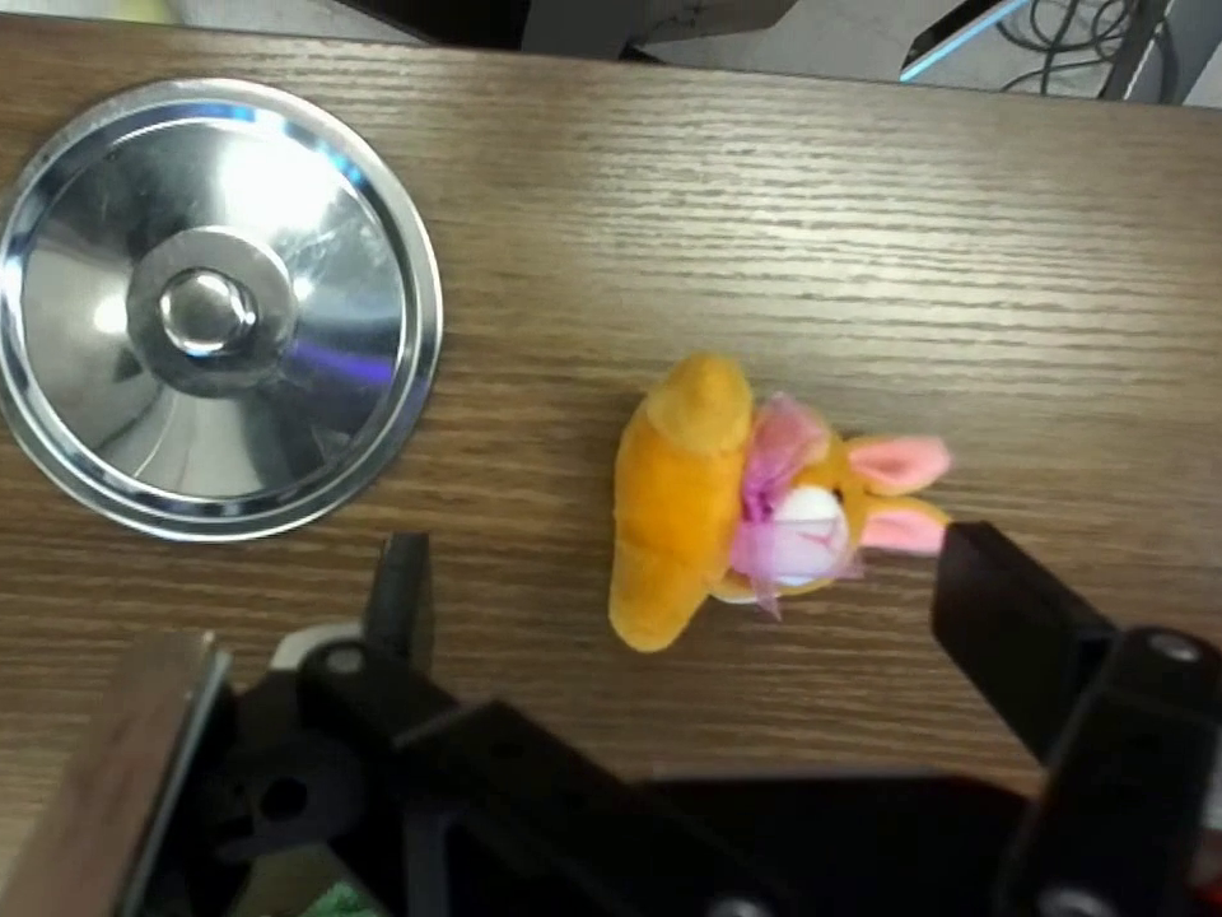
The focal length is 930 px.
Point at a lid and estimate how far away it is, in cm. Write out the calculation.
Position in the image: (205, 307)
Edges: (44, 146), (374, 476)
Span in the image = sqrt((374 - 44)**2 + (476 - 146)**2) = 467 px
Physical span ~ 9.9 cm
Distance from the camera = focal length * physical span / span in the image = 930 * 9.9 / 467 = 19.7 cm
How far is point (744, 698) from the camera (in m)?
0.22
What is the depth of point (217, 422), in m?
0.21
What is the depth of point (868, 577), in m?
0.22
